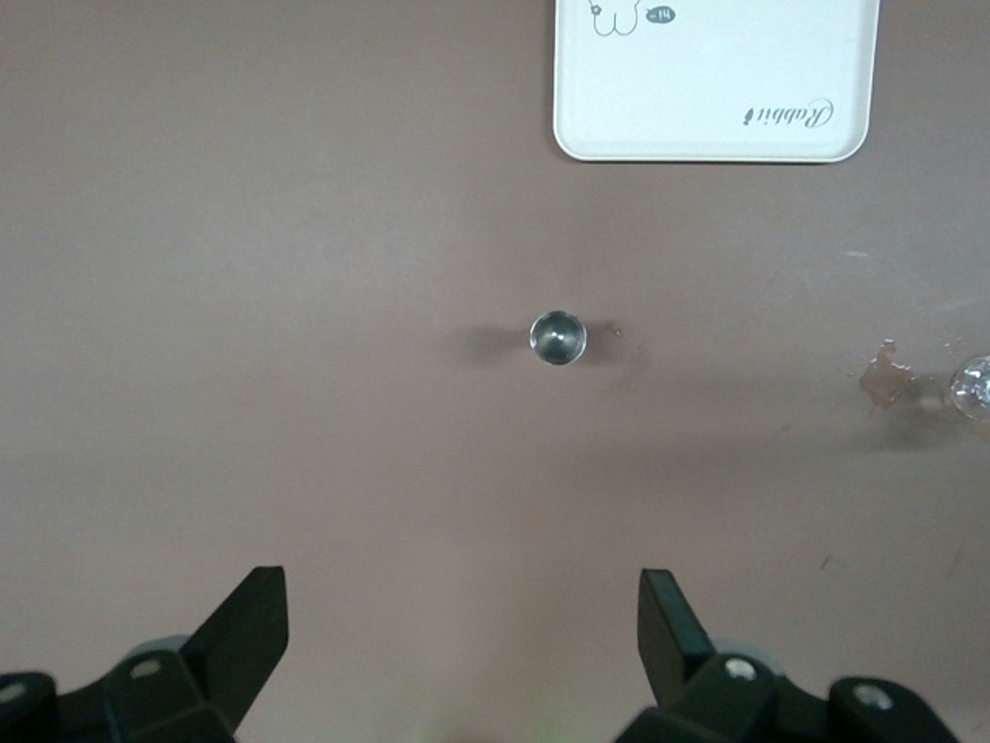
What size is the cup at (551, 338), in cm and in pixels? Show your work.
Real size ≈ 5.8 cm
Endpoints: (529, 338), (587, 338)
Size in the image = 587 − 529 = 58 px
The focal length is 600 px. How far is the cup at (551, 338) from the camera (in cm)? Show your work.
Distance = focal length × real size ÷ size in the image = 600 × 5.8 ÷ 58 = 60.0 cm
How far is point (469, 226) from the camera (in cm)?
61.6
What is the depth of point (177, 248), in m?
0.626
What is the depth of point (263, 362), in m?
0.639
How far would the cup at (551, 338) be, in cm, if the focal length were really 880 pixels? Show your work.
Distance = focal length × real size ÷ size in the image = 880 × 5.8 ÷ 58 = 88.0 cm
